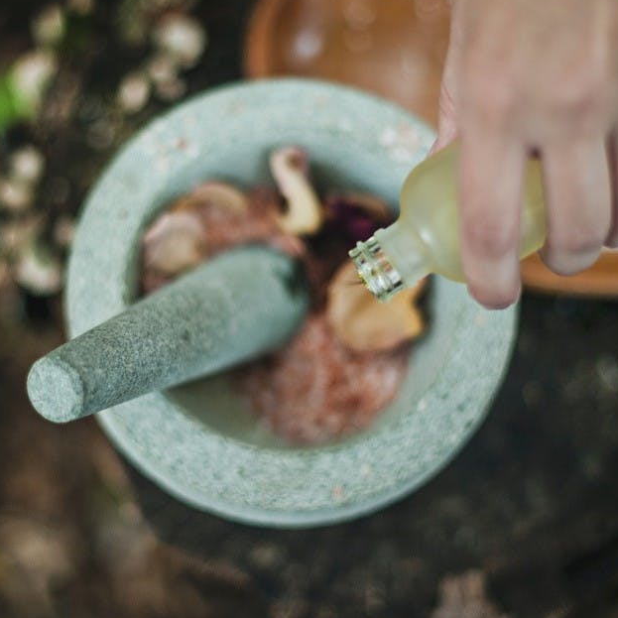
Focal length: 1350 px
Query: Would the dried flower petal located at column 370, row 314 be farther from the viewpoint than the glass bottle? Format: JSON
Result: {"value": true}
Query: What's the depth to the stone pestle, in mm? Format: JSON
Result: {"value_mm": 377}
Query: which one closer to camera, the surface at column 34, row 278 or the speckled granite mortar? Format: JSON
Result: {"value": "speckled granite mortar"}
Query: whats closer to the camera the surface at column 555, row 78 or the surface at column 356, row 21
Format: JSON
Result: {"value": "surface at column 555, row 78"}
